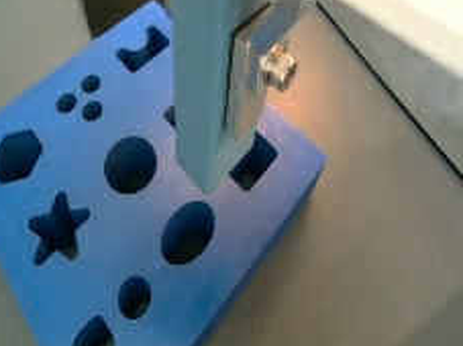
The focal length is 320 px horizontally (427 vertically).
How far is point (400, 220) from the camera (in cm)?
29.5
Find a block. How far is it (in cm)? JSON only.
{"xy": [119, 267], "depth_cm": 22.5}
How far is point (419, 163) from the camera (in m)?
0.323
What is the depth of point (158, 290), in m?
0.218
